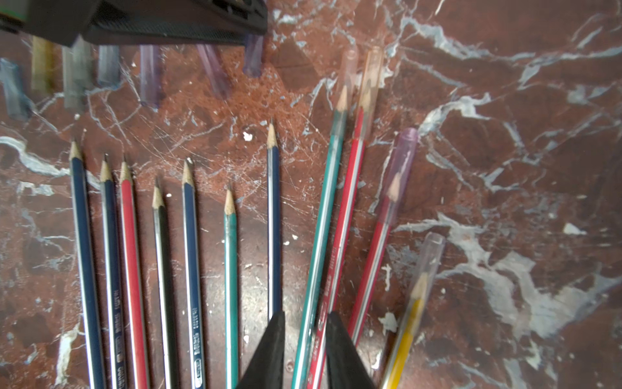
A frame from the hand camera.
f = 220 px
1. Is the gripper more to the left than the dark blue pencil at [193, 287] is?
No
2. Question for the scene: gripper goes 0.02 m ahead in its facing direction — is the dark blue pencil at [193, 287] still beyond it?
Yes
